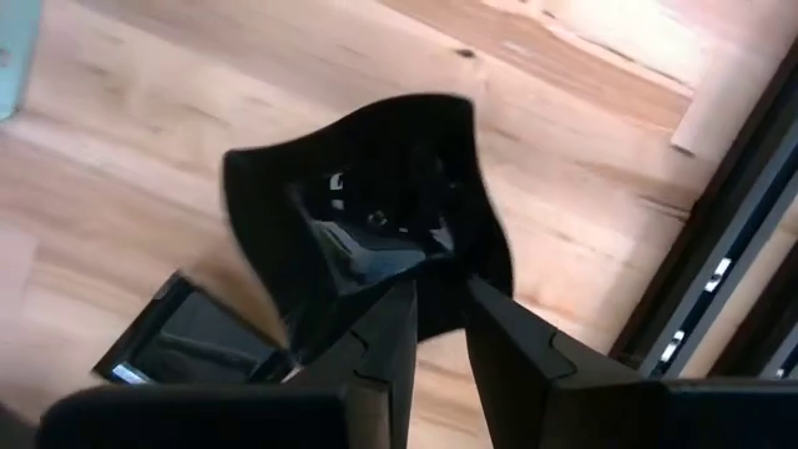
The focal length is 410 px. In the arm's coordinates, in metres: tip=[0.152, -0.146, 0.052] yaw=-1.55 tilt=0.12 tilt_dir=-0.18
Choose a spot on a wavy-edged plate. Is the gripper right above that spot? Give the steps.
Wavy-edged plate: at (373, 213)
Going straight down, the gripper lands at: (428, 232)
Error right in the picture ≈ -0.023 m
Error up in the picture ≈ 0.008 m
Picture right, in the arm's axes = (cos(yaw), sin(yaw)) = (cos(-1.55), sin(-1.55)) = (0.021, -1.000)
Picture up, in the arm's axes = (-sin(yaw), cos(yaw)) = (1.000, 0.021)
Move = error right × picture right + error up × picture up = -0.023 × (0.021, -1.000) + 0.008 × (1.000, 0.021) = (0.008, 0.023) m
Goal = tip + move = (0.152, -0.146) + (0.008, 0.023) = (0.160, -0.123) m
Length of the move = √(0.008² + 0.023²) = 0.024 m
Lined up (within 0.02 m)? 0.024 ≥ 0.02, so no
